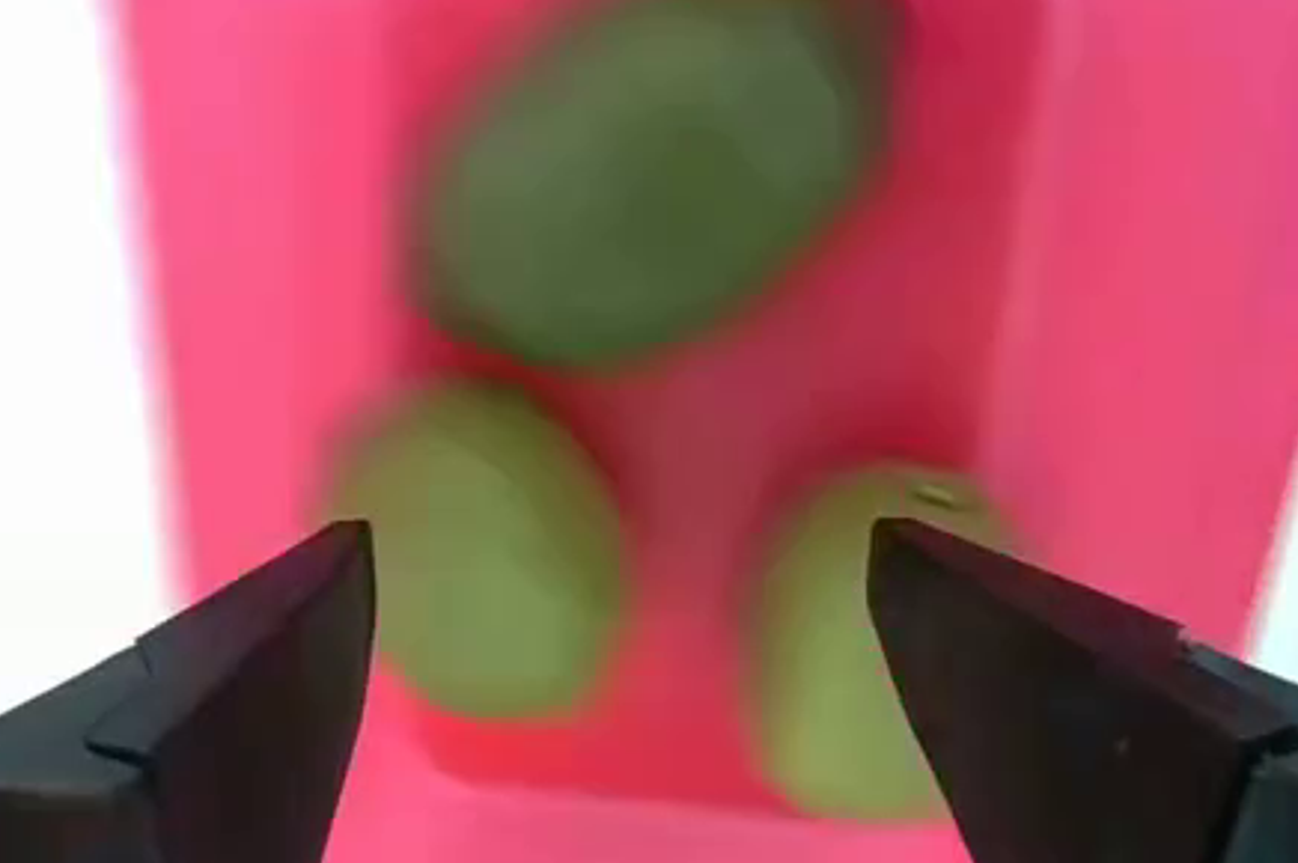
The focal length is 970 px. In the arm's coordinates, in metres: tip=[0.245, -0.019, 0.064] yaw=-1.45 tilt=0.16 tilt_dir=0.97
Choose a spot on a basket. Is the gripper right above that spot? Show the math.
Basket: pixel (1147, 254)
Where the gripper would land: (634, 439)
Offset right in the image ≈ 0.082 m
Offset up in the image ≈ 0.031 m
Image right, in the arm's axes = (cos(yaw), sin(yaw)) = (cos(-1.45), sin(-1.45)) = (0.121, -0.993)
Image up, in the arm's axes = (-sin(yaw), cos(yaw)) = (0.993, 0.121)
Move = offset right × image right + offset up × image up = 0.082 × (0.121, -0.993) + 0.031 × (0.993, 0.121) = (0.041, -0.078) m
New position = tip + move = (0.245, -0.019) + (0.041, -0.078) = (0.286, -0.097) m
Length of the move = √(0.041² + (-0.078)²) = 0.088 m
Lined up (within 0.02 m)? 0.088 ≥ 0.02, so no
